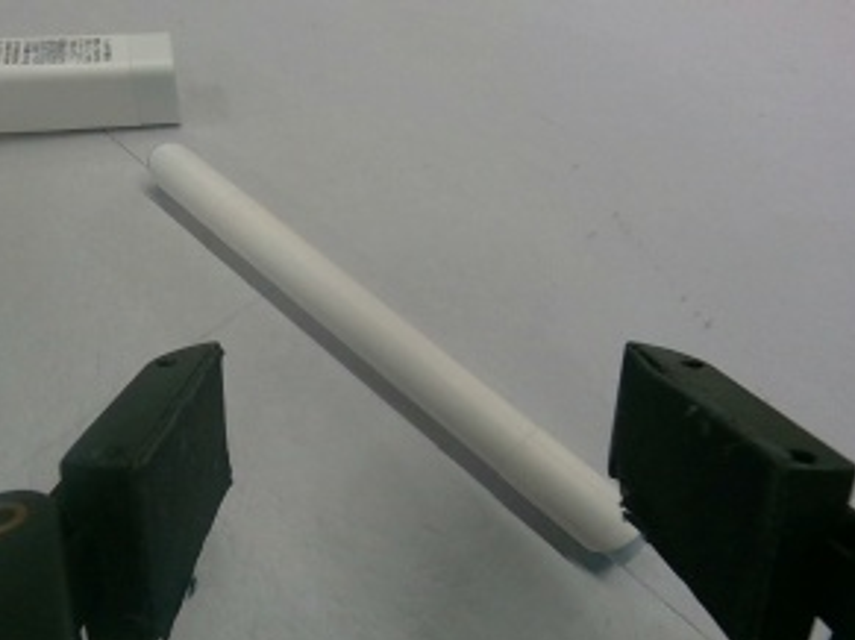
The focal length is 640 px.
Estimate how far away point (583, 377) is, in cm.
15.1
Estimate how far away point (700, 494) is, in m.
0.077
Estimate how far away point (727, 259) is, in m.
0.177
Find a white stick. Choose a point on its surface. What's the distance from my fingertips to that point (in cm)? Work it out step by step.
Where the fingertips would meet: at (413, 388), depth ≈ 11.2 cm
White stick: at (374, 344), depth ≈ 14.2 cm
Ahead = object depth - fingertip depth = 14.2 - 11.2 = 3.0 cm
Right of the fingertips ≈ -0.6 cm
Down from the fingertips ≈ -0.8 cm
Distance = sqrt(ahead^2 + right^2 + down^2) = sqrt(3.0^2 + (-0.6)^2 + (-0.8)^2) = 3.2 cm
